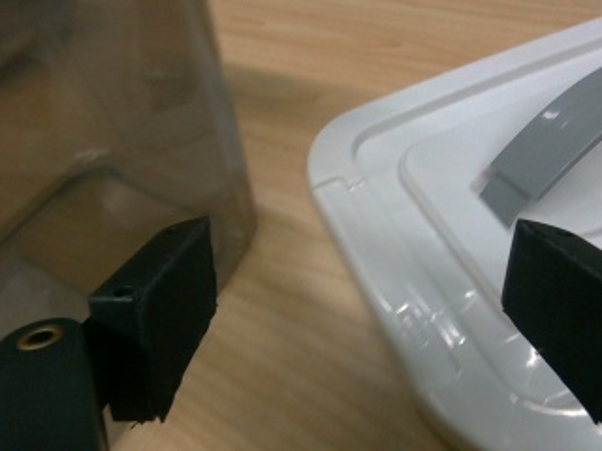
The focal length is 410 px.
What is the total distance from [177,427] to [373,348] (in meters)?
0.072

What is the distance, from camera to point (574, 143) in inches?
5.35

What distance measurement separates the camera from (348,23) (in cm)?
26.9

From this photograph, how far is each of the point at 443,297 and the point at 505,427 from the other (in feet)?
0.144

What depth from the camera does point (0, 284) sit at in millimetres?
186

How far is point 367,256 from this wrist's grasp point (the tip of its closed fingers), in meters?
0.047

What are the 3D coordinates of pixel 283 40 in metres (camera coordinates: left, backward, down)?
(0.011, -0.268, -0.122)

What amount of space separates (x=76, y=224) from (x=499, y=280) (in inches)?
7.26

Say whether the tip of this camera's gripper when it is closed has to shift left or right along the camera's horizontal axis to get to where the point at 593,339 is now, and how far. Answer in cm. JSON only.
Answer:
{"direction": "right", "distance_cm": 3.8}

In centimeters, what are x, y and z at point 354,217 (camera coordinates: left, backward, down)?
(-2.2, -16.7, -0.3)

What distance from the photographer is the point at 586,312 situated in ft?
0.235

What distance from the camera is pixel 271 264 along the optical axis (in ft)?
0.562

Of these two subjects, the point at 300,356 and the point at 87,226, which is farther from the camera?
the point at 87,226

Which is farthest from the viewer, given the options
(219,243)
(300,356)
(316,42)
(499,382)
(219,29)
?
(219,29)

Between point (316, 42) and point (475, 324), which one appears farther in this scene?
point (316, 42)

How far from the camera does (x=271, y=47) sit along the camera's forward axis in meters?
0.265

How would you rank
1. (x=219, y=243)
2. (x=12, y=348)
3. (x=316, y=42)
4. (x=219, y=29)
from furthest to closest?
(x=219, y=29), (x=316, y=42), (x=219, y=243), (x=12, y=348)

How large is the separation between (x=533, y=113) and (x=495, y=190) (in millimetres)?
67

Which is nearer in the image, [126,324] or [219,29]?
[126,324]

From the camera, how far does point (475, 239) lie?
0.153 metres

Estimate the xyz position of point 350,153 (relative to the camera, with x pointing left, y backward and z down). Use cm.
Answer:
(-2.3, -18.6, -3.3)

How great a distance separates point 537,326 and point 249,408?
97mm

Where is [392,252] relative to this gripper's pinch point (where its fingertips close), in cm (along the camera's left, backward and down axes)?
(-2.1, -4.4, 0.2)

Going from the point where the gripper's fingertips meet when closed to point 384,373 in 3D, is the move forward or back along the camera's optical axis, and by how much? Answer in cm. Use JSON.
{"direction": "forward", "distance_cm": 2.8}

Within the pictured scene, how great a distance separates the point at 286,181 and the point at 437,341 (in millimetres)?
101

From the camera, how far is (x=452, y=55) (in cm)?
23.4

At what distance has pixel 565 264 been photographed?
76 mm
